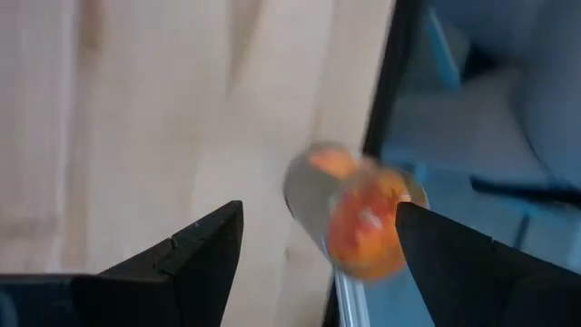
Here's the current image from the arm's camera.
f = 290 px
Where along the depth axis is the spot at pixel x=83, y=123, counting from the camera (cm)? No need to be exact. Write numbers in words.
=> Twenty centimetres.
How far from the camera would you say the spot at pixel x=272, y=208 is (cm)? No need to be exact. Write numbers in words.
=> Twenty-six centimetres.
Check: the spot at pixel x=181, y=191 nearer than 10 centimetres to camera?
=> Nope.
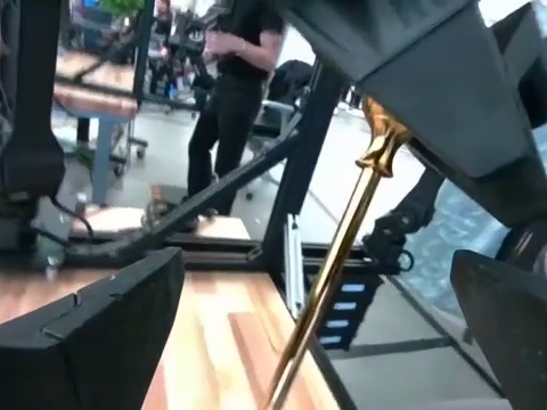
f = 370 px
Where along the depth axis is the spot at pixel x=176, y=238, counting from the camera (cm)? No need to be exact. Write numbers in words.
=> Sixty centimetres.
How far from the camera would you say the spot at pixel x=103, y=353 is (cm)? No need to be exact. Write numbers in words.
=> Seven centimetres.
Check: the spot at pixel x=97, y=32 nearer than 100 centimetres to camera?
=> Nope.
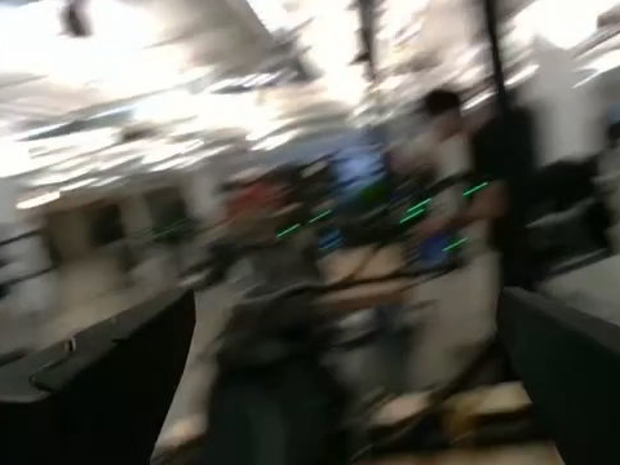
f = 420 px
Where along the depth axis is the spot at pixel x=605, y=300, counting from the camera (cm)? No need to be exact. Write numbers in words.
=> Two hundred eighty-four centimetres.
How far from the camera would you say the spot at pixel x=270, y=404 is (cm)? No need to be exact. Write numbers in words.
=> Twenty-one centimetres.
Check: the spot at pixel x=206, y=111 nearer than 900 centimetres to camera?
=> Yep.
